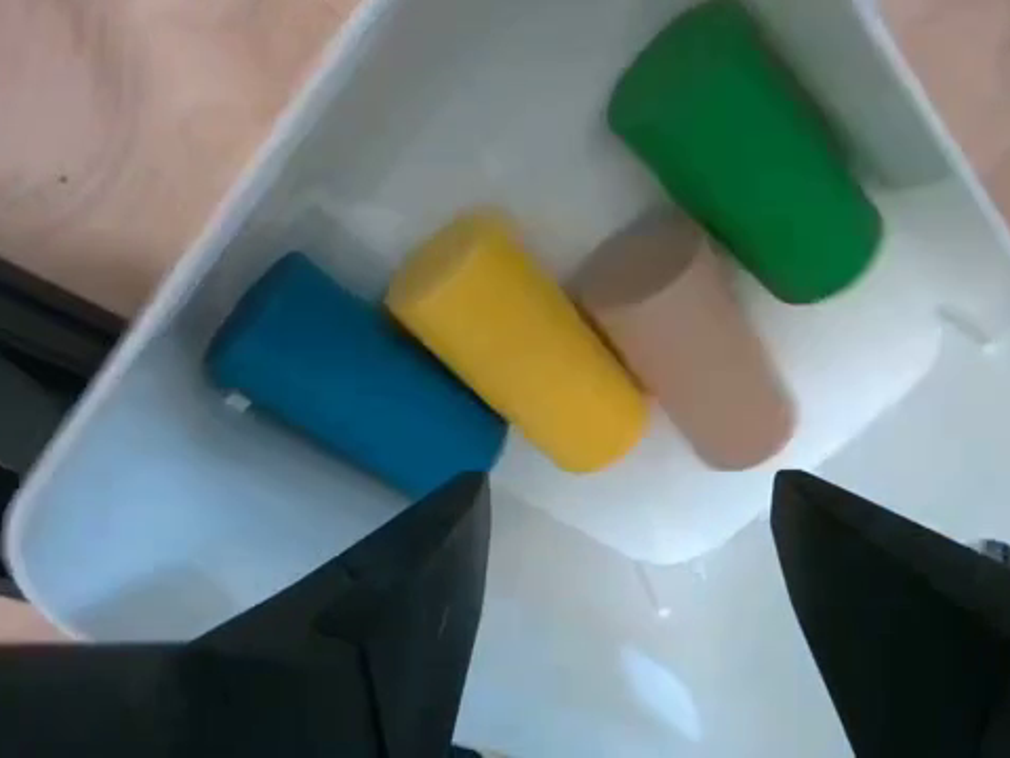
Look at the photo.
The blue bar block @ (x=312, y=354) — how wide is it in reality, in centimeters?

2.9 cm

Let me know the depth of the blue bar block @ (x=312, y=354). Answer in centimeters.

13.7 cm

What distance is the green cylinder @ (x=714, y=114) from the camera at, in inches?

5.1 in

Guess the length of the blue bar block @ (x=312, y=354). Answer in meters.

0.063 m

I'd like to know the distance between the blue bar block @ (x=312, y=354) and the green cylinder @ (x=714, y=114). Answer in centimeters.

9.2 cm

